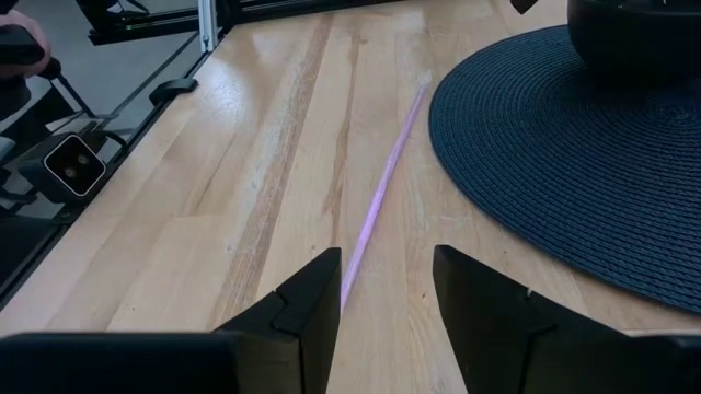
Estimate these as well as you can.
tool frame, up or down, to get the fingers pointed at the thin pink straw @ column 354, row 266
Down.

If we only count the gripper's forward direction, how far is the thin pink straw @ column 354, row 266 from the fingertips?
10.2 cm forward.

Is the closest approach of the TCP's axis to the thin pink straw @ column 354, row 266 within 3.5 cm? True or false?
false

